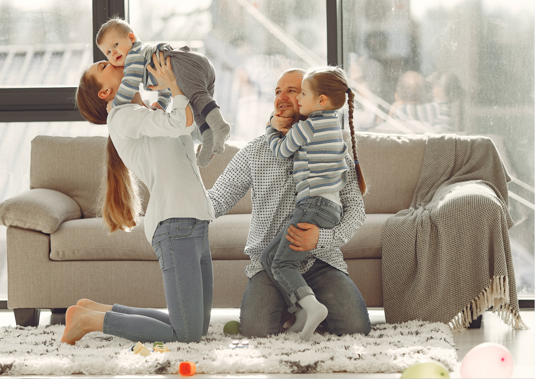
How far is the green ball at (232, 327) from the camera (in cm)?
499.4
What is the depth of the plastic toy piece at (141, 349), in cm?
456.9
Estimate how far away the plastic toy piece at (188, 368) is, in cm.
438.9
